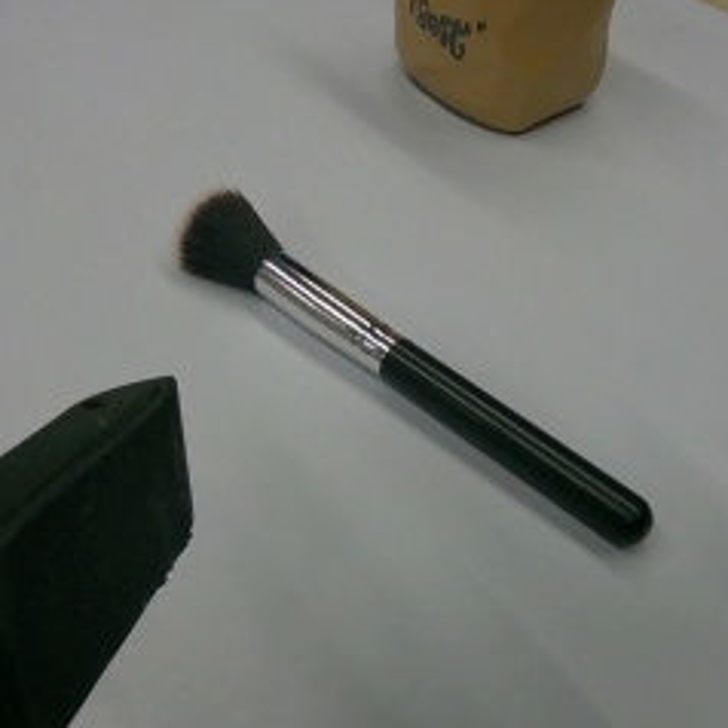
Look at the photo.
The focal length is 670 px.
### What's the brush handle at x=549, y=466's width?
0.011 m

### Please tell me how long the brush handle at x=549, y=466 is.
0.072 m

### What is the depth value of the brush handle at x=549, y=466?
0.151 m

